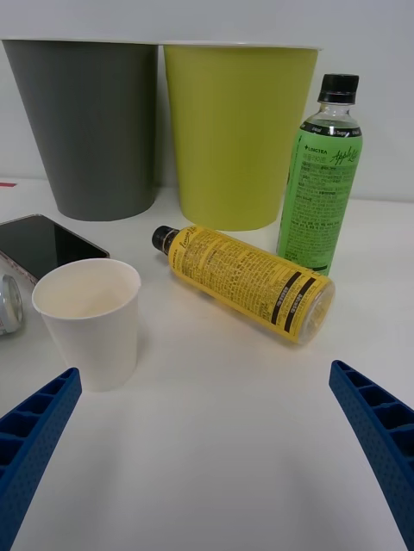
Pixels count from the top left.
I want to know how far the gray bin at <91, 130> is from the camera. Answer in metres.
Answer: Approximately 0.427 metres.
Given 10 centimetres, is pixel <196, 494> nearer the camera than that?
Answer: No.
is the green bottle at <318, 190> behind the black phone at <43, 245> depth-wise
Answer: No.
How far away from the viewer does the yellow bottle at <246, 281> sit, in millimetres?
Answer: It's 296 millimetres away.
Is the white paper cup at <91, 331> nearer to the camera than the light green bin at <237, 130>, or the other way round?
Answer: That's the white paper cup.
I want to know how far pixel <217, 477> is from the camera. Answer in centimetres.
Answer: It's roughly 21.1 centimetres from the lens.
